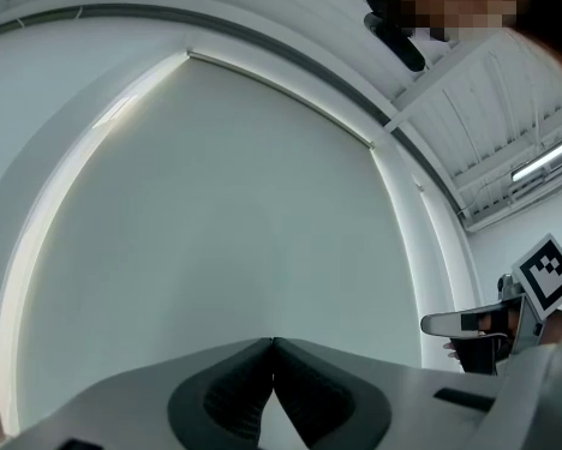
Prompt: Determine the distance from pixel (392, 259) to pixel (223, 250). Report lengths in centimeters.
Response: About 89.4 cm, straight-line.

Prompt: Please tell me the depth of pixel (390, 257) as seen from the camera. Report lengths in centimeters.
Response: 91.0 cm or so.

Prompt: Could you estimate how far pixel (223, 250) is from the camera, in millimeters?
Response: 456 mm or so.

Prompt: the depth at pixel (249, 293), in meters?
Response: Roughly 0.434 m.

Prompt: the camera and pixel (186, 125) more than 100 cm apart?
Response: nope

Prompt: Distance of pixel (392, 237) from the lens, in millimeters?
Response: 1025 mm.

